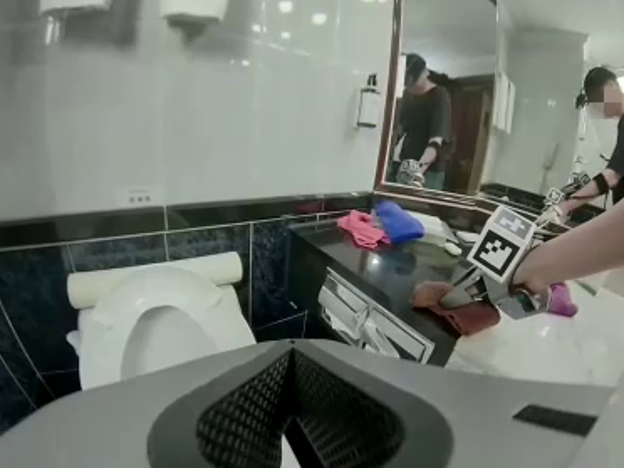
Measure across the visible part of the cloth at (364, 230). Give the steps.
True size ≈ 12.5 cm
Opposite edges: (347, 214), (377, 242)
Size in pixels = √((377 - 347)² + (242 - 214)²) = 41 px
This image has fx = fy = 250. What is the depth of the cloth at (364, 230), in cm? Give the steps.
Depth = focal length · true size / size in pixels = 250 · 12.5 / 41 = 76.2 cm
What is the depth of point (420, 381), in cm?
6.8
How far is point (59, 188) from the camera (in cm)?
42.4
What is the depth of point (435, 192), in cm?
85.2
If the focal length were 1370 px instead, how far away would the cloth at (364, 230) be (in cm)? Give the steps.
Depth = focal length · true size / size in pixels = 1370 · 12.5 / 41 = 417.7 cm
